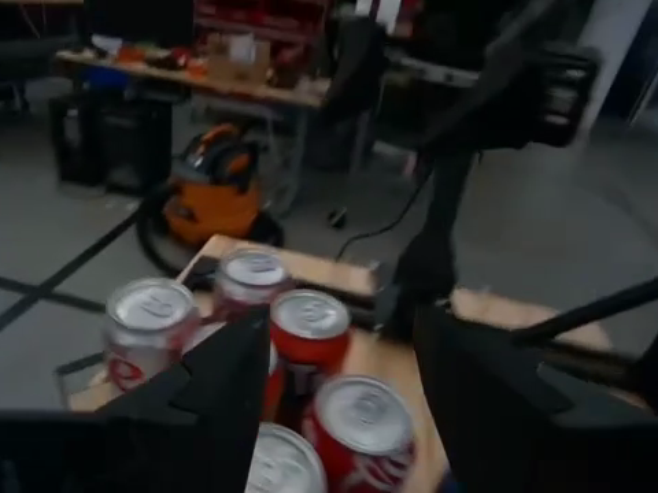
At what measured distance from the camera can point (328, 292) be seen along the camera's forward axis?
0.766 m

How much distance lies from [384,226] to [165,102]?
166.8 centimetres

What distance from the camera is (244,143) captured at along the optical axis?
2331 millimetres

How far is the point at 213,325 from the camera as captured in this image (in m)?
0.304

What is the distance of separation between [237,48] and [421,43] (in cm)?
246.6

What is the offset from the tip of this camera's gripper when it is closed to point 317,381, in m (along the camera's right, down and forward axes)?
(-0.012, 0.067, 0.174)

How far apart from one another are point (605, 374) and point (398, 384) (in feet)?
1.107

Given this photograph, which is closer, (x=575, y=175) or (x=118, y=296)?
(x=118, y=296)

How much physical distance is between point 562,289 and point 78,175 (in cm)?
308.3

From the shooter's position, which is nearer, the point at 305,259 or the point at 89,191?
the point at 305,259

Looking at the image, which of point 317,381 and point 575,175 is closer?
point 317,381

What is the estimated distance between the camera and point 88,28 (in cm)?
310.4

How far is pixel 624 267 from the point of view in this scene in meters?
2.977

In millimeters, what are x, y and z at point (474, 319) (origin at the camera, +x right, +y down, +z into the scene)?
(248, 125, 768)

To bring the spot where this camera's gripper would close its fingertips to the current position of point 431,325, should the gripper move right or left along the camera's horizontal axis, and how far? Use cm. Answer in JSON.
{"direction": "right", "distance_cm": 1.8}

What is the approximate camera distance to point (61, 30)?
3.475 metres

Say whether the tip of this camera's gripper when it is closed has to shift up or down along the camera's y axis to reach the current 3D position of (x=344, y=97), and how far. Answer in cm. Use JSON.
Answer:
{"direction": "up", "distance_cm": 11.8}

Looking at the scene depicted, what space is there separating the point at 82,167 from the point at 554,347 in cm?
292.8

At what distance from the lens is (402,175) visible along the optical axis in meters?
2.951

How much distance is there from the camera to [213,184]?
2.174 metres

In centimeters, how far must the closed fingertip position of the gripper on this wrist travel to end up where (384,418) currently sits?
15.1

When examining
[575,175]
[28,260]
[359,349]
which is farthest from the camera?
[575,175]

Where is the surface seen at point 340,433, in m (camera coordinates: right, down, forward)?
(0.006, 0.096, 0.226)

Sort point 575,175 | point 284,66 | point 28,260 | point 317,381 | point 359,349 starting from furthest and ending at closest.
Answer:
point 575,175, point 284,66, point 28,260, point 359,349, point 317,381

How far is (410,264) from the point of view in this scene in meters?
0.659

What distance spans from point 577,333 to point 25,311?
2.028 metres

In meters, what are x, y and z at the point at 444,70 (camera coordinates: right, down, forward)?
(0.077, -0.118, 0.301)
